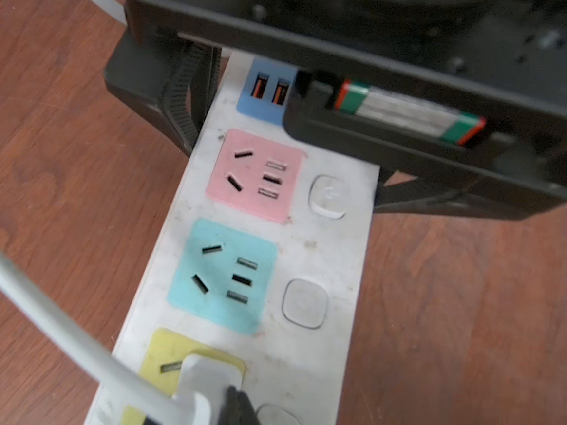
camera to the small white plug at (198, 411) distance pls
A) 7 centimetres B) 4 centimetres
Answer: A) 7 centimetres
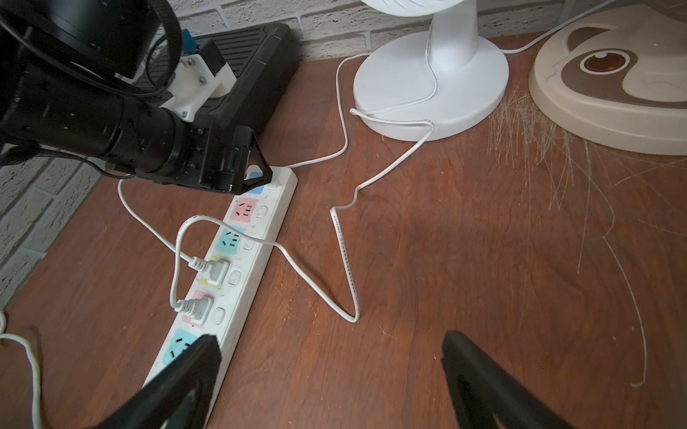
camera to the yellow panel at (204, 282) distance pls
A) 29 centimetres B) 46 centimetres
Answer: A) 29 centimetres
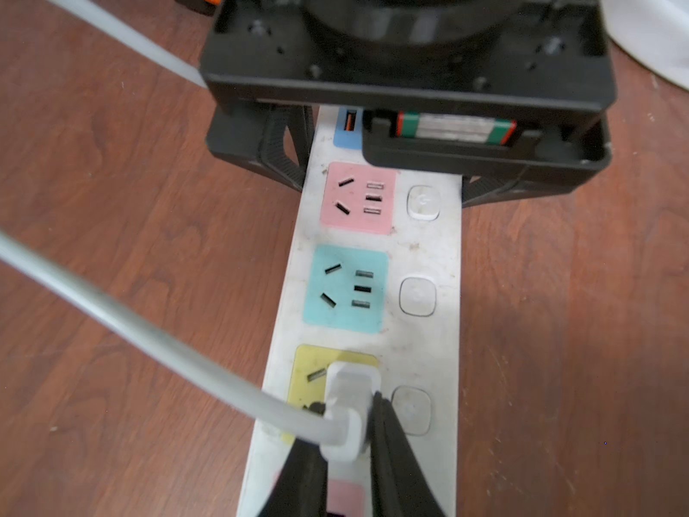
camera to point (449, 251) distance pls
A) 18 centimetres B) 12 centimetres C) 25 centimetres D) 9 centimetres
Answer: B) 12 centimetres
